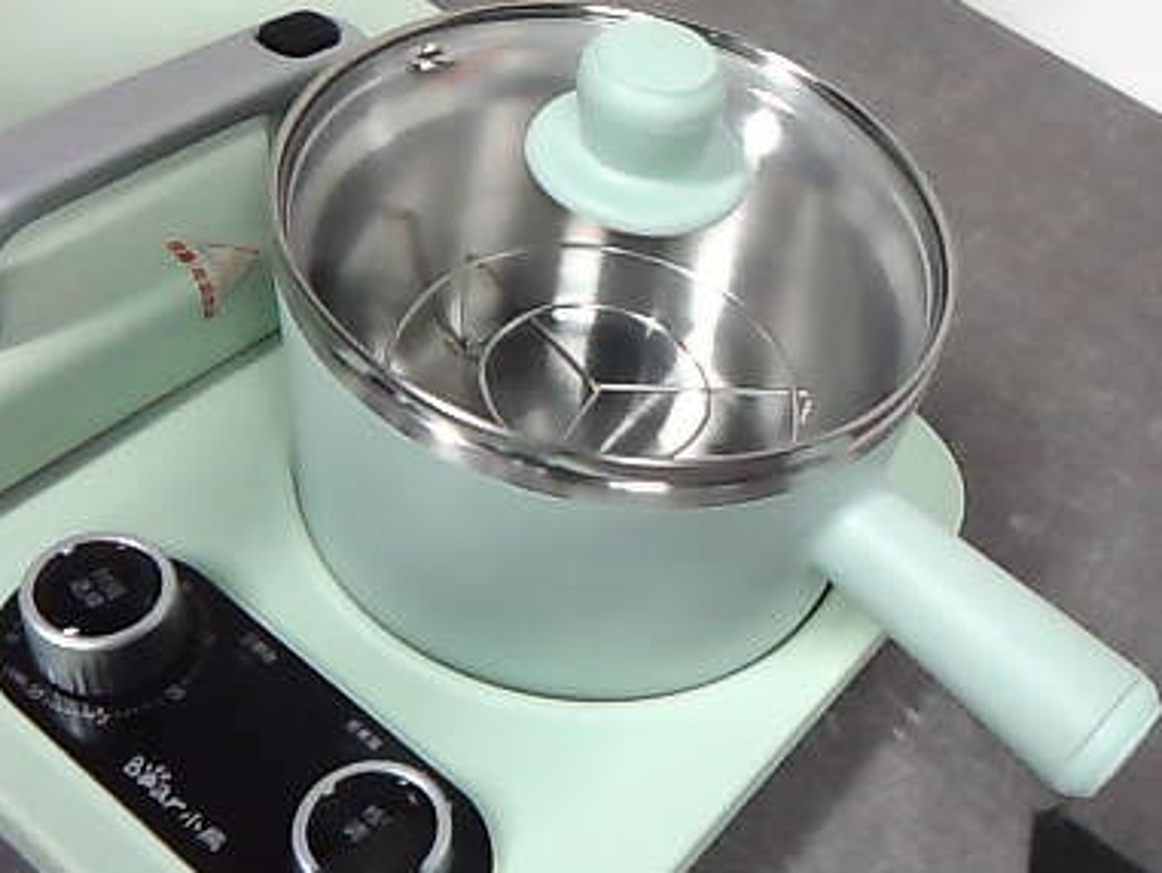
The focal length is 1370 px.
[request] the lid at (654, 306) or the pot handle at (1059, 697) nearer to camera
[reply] Looking at the lid at (654, 306) and the pot handle at (1059, 697), the camera sits closer to the pot handle.
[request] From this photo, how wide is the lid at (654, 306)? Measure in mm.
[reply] To fit around the lid at (654, 306), the fingers should spread 105 mm.
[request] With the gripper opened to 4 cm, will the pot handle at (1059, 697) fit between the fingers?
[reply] yes
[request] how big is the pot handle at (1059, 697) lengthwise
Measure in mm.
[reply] The longest measurement of the pot handle at (1059, 697) is around 80 mm.
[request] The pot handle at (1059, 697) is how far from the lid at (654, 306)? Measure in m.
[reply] The 3D distance between the lid at (654, 306) and the pot handle at (1059, 697) comes to 0.158 m.
